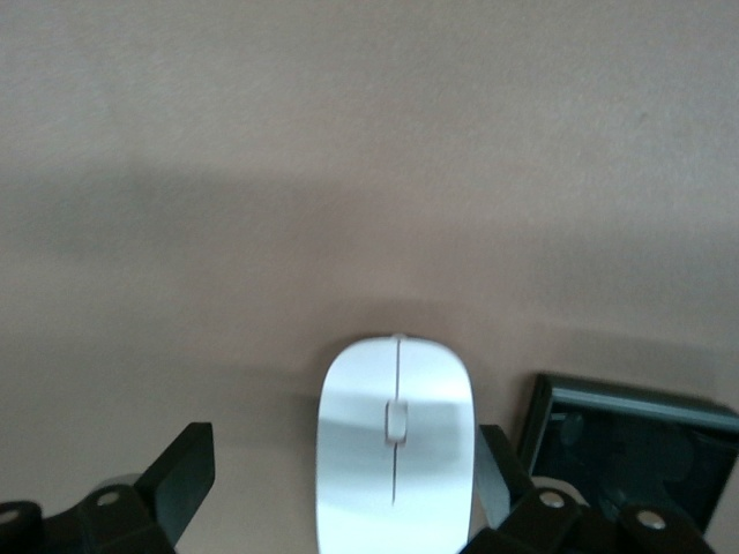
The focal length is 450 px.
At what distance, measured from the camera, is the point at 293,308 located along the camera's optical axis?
16.9cm

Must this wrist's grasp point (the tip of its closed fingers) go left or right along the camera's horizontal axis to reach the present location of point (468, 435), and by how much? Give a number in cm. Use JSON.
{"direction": "right", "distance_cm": 4.4}

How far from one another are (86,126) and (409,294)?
0.429 feet

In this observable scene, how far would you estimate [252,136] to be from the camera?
156 mm

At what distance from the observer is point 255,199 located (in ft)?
0.528

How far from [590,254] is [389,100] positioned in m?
0.089

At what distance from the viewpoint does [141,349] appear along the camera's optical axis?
0.578 feet

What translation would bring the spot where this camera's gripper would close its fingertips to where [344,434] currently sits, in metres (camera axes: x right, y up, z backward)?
(0.000, 0.008, 0.006)

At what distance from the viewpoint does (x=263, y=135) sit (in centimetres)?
15.6

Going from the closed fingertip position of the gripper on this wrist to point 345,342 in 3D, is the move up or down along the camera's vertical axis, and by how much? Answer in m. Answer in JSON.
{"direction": "up", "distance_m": 0.039}

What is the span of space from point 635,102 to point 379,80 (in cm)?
8.6

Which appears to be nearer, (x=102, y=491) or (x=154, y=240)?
(x=102, y=491)

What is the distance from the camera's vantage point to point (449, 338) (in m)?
0.169

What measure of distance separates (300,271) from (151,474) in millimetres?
80

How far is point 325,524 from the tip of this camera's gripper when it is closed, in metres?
0.028

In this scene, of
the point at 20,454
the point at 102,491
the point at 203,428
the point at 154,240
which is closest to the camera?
the point at 102,491

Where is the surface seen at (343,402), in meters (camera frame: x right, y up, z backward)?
(-0.011, -0.043, -0.158)

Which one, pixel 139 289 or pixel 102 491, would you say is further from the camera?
pixel 139 289

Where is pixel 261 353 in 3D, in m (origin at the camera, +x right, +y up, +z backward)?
(-0.043, -0.028, -0.174)

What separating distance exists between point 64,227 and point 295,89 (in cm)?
10.2

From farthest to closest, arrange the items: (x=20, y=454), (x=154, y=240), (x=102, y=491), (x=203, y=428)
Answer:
1. (x=20, y=454)
2. (x=154, y=240)
3. (x=203, y=428)
4. (x=102, y=491)

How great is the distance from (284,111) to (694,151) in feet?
0.459

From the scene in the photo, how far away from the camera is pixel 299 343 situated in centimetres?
17.3

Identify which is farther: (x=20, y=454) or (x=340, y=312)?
(x=20, y=454)

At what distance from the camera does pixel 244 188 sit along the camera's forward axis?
0.160 m

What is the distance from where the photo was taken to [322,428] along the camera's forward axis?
0.523 feet

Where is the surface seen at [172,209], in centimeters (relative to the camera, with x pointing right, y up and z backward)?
(-7.3, 2.7, -16.3)
